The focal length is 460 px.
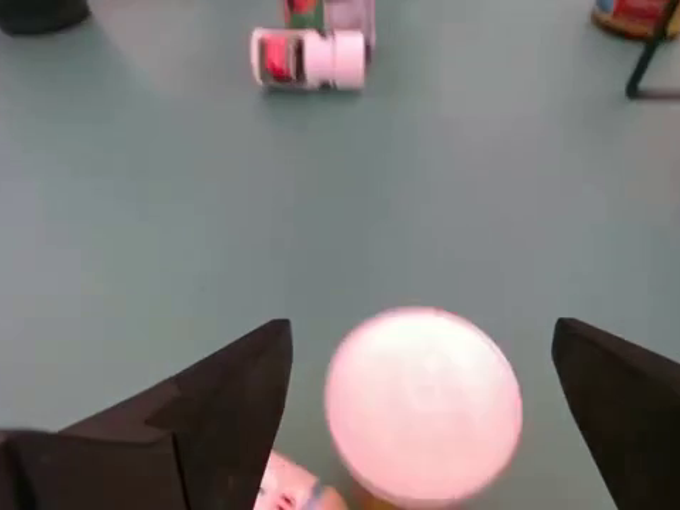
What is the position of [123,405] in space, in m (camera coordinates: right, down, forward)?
(-0.030, 0.021, 0.067)

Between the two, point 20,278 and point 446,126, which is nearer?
point 20,278

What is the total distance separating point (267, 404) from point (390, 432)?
0.03 meters

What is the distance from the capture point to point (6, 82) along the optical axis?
31.3 cm

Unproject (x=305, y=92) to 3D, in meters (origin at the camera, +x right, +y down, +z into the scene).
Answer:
(-0.021, -0.104, 0.294)

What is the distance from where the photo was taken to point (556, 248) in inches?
8.13

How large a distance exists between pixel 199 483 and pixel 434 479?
0.05 m

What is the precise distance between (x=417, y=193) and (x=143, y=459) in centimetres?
19.8

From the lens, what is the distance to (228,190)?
0.24 m

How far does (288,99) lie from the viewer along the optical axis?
290 millimetres

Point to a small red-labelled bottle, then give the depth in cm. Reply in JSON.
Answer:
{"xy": [308, 57], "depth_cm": 27.4}

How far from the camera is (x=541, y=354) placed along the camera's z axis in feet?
0.57

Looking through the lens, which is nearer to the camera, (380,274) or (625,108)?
(380,274)

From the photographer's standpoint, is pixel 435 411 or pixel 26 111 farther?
pixel 26 111

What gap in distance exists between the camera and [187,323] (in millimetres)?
192

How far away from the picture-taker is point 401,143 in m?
0.26

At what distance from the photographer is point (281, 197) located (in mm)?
235

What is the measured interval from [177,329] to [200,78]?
0.621 feet
